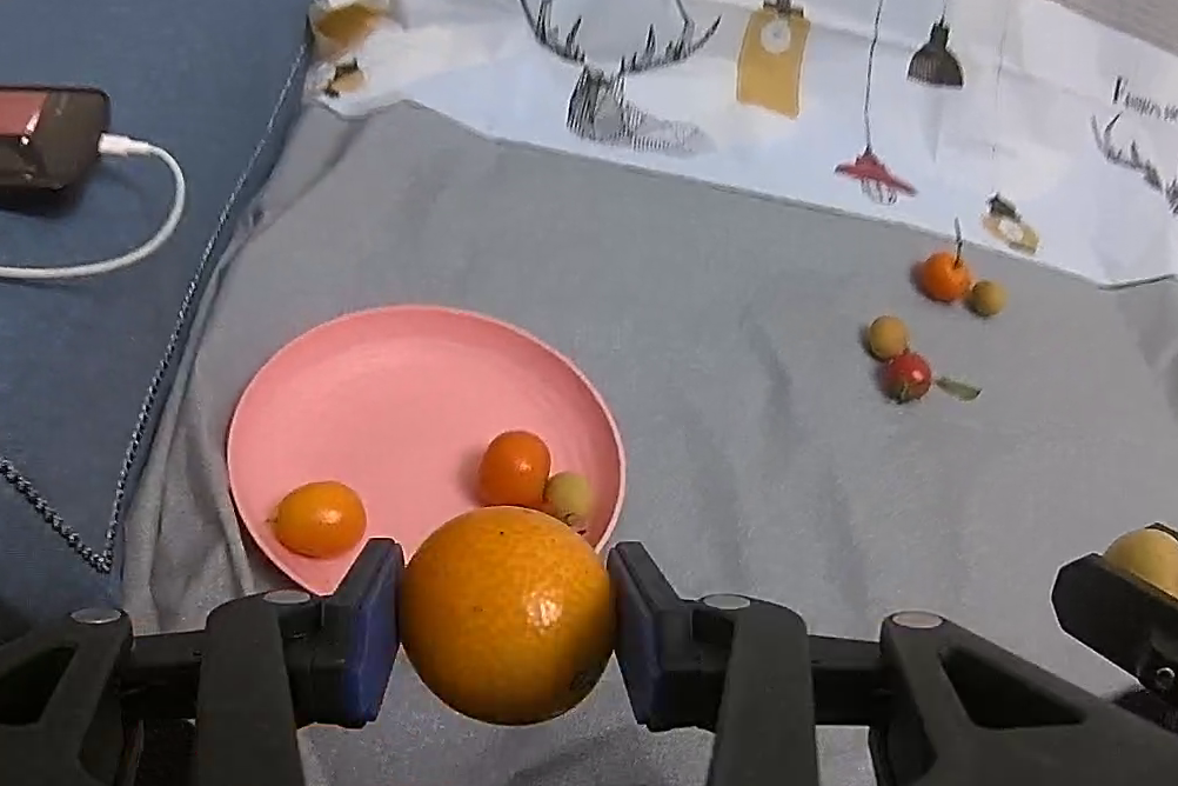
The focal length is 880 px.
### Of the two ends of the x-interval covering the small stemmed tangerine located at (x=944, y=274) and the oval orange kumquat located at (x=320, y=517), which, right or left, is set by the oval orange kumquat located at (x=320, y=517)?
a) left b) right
a

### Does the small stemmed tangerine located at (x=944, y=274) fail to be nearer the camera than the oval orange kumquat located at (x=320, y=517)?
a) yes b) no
a

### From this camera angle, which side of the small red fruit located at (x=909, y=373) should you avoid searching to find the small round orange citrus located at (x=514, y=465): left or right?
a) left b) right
b

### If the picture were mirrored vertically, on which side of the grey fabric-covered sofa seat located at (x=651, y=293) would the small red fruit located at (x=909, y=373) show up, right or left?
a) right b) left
a

